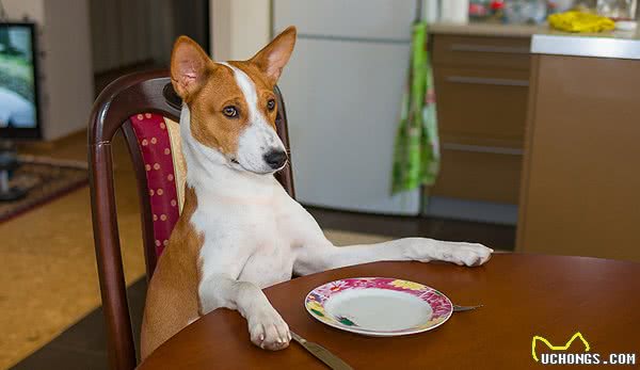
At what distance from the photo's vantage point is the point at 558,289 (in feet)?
4.36

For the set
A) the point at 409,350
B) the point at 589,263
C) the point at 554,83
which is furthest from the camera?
the point at 554,83

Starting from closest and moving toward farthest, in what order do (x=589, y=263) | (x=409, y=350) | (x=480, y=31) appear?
(x=409, y=350), (x=589, y=263), (x=480, y=31)

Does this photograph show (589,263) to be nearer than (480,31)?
Yes

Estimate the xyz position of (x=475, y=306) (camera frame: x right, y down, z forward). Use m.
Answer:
(0.23, 0.18, 1.26)

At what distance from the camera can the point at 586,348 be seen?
1133 millimetres

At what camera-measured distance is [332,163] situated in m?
4.61

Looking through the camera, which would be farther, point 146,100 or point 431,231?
point 431,231

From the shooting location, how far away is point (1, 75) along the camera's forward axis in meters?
4.89

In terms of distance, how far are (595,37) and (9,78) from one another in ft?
11.2

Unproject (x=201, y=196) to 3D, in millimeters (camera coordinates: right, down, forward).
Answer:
(-214, 21, 1534)

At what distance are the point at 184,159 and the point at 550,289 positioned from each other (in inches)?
31.4

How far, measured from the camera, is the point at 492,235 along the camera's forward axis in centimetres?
431

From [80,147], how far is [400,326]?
483cm

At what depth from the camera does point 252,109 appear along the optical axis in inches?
59.1

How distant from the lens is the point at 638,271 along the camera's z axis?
142cm

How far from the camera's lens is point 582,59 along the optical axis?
2.82 metres

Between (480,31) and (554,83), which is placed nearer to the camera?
(554,83)

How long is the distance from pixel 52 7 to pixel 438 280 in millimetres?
4765

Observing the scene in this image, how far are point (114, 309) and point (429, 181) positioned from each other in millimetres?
3047

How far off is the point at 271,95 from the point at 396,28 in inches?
113

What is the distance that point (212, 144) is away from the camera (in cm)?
151

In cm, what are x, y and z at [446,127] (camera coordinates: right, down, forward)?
(66, -30, 447)
